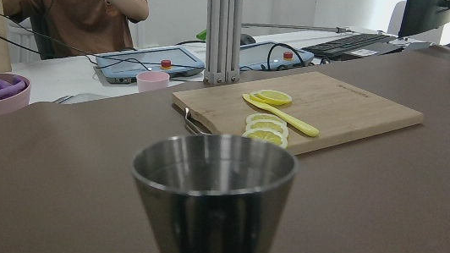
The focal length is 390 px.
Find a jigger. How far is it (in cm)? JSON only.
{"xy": [214, 211], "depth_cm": 15.1}
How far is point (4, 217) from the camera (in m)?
0.398
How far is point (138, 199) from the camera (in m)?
0.429
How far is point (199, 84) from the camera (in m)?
0.761
